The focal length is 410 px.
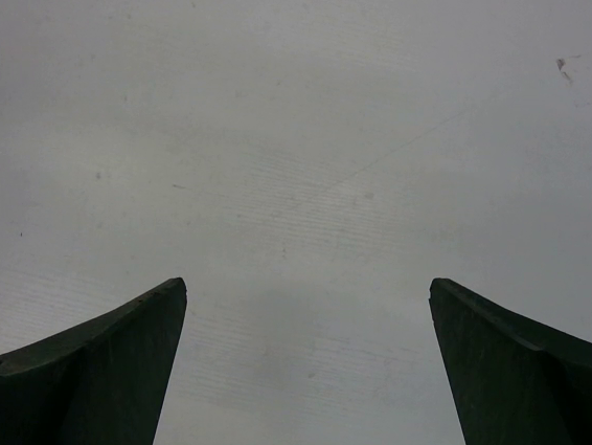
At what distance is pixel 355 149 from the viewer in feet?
1.089

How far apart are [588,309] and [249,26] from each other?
1.199 ft

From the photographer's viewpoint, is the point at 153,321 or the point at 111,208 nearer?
the point at 153,321

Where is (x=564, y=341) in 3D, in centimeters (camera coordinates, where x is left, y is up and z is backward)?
(-5.7, -2.5, -8.4)

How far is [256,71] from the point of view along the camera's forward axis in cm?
33.3

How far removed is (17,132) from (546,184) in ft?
1.404

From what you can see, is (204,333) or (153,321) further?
(204,333)

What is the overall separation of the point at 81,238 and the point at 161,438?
0.539ft

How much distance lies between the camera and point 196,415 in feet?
1.035

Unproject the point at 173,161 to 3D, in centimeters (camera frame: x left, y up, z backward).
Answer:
(9.6, 4.8, -32.6)

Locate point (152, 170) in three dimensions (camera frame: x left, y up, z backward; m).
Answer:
(0.112, 0.041, -0.325)

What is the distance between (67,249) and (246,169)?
150 mm

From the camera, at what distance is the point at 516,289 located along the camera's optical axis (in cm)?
33.0

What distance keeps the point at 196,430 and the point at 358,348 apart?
13.9 centimetres

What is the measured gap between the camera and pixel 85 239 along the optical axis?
0.320m

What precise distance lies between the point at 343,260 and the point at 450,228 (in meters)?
0.092

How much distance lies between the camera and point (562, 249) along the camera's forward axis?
33.4 cm

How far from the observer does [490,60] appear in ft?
1.117

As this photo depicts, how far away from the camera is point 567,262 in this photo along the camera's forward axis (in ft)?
1.094

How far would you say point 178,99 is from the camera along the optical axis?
1.079ft
